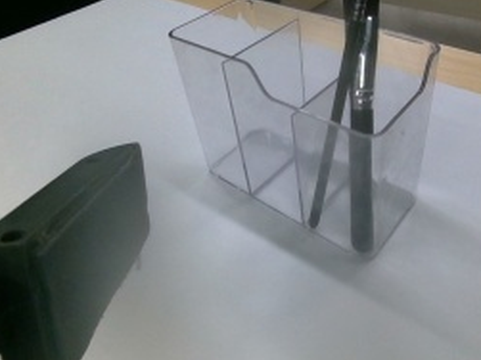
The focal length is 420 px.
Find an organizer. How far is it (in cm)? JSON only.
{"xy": [259, 50], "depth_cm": 21.5}
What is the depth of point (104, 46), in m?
0.442
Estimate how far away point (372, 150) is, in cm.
16.8
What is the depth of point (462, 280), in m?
0.204
